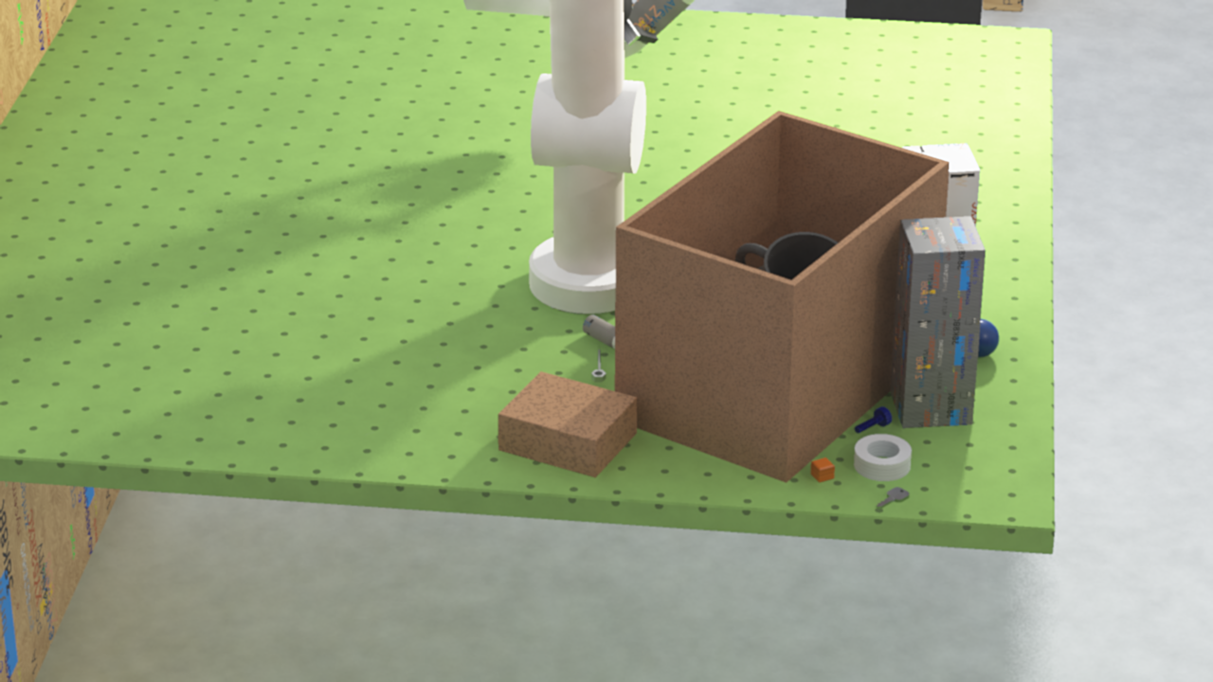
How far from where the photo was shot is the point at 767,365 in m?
3.01

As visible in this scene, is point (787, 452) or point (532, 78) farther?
point (532, 78)

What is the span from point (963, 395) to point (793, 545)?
1158 mm

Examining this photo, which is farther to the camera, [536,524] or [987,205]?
[536,524]

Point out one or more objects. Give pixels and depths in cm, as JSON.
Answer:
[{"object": "bolt", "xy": [878, 419], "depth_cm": 313.9}, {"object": "key", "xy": [895, 496], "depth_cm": 303.6}]

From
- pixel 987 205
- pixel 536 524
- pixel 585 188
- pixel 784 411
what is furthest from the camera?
pixel 536 524

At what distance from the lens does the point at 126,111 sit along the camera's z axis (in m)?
3.73

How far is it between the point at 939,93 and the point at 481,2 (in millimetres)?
687

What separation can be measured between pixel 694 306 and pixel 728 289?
49 millimetres

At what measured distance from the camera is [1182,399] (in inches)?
180.53

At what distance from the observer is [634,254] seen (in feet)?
9.99

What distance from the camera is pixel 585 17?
3165mm

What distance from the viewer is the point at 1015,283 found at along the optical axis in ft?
11.13

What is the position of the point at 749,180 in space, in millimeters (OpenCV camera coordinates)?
(145, -164, 3233)

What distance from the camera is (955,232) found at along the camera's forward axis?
3.08 m

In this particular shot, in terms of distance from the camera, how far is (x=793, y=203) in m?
3.29

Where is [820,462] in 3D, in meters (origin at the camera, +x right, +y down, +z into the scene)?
(0.206, 0.118, 3.062)

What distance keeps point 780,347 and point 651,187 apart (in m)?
0.62
